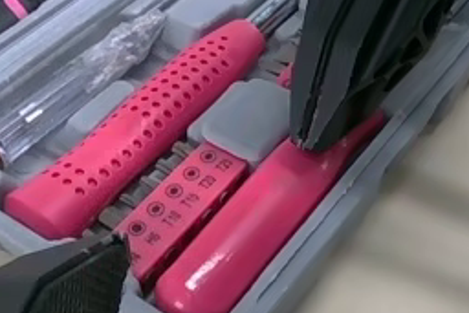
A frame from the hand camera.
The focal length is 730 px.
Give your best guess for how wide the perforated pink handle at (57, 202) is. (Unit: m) 0.019 metres
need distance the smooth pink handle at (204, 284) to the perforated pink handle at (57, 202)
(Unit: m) 0.048 metres
